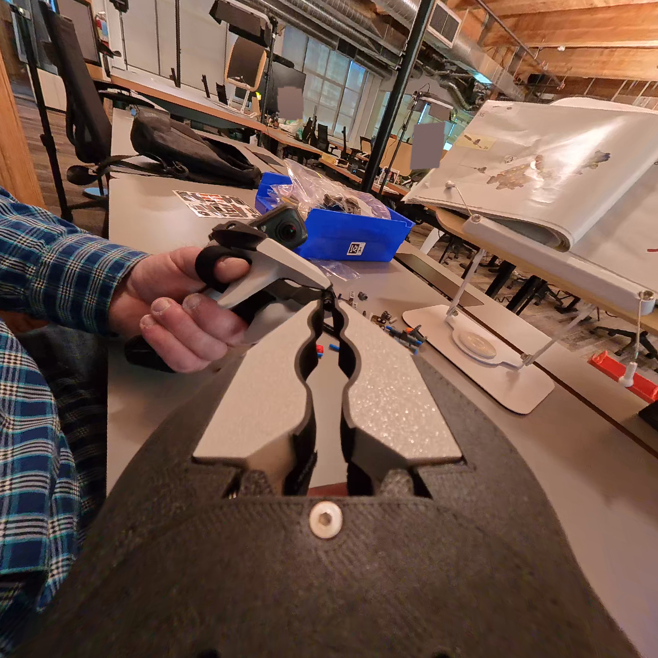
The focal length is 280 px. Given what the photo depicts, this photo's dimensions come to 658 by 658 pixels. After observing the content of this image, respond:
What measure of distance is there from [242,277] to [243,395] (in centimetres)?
13.2

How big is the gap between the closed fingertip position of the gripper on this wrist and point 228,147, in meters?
0.871

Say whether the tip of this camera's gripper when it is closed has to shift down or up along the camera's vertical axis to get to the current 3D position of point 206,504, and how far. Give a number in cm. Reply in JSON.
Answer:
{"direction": "down", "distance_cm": 5.0}

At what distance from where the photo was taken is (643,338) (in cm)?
294.0

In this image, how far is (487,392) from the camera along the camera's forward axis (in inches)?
14.80

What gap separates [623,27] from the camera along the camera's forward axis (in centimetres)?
387.6

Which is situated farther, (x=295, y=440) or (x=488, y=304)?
(x=488, y=304)

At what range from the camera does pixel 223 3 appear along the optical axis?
142.3 centimetres

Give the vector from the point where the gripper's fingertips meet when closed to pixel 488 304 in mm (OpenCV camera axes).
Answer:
(376, -43, 498)

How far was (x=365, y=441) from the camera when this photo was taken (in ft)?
0.226

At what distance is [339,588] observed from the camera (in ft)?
0.137

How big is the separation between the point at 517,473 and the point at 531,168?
448 mm

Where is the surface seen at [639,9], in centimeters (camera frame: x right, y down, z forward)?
(418.9, -430.5, 372.3)

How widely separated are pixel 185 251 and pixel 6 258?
12.7 centimetres

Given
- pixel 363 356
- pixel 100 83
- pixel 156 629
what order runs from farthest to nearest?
pixel 100 83
pixel 363 356
pixel 156 629

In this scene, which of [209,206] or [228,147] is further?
[228,147]

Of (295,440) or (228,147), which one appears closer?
(295,440)

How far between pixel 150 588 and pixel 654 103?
764.6 cm

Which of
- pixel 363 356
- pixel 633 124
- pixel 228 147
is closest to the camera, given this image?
pixel 363 356

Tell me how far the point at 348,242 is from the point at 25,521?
54.3cm

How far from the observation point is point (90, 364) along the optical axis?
11.13 inches

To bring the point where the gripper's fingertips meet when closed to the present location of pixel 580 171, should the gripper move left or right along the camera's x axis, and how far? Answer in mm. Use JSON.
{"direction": "right", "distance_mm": 302}

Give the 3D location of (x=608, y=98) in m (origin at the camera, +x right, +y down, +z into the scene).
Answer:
(4.937, -4.066, 4.871)

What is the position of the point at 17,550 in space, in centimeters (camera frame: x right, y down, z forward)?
(-12.4, 8.8, 11.0)

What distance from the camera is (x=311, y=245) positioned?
52.1 cm

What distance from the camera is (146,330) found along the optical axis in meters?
0.200

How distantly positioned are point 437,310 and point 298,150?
493.6 centimetres
